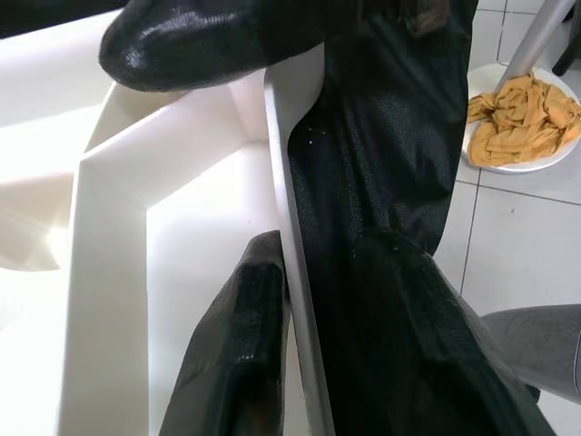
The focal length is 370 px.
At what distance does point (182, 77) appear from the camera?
0.082 metres

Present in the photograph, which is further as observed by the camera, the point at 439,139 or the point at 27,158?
the point at 27,158

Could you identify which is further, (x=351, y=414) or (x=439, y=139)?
(x=439, y=139)

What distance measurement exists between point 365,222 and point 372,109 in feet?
0.128

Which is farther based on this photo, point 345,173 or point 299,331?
point 345,173

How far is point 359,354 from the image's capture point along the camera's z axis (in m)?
0.089

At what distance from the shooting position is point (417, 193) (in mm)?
118

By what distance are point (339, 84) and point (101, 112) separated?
88 millimetres

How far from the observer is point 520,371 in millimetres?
378

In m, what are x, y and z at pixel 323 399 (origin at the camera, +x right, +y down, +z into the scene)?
(0.006, 0.039, 0.078)

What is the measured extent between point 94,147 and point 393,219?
0.334 ft

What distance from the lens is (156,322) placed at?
5.39 inches

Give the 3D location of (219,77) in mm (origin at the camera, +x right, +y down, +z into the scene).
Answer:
(-17, -31, 83)

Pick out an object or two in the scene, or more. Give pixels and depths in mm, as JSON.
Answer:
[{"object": "orange cloth", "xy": [522, 118], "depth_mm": 770}]

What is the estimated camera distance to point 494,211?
0.808 m

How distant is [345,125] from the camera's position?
0.122 metres

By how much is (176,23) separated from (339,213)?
6.5 cm

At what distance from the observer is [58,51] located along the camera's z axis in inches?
6.23
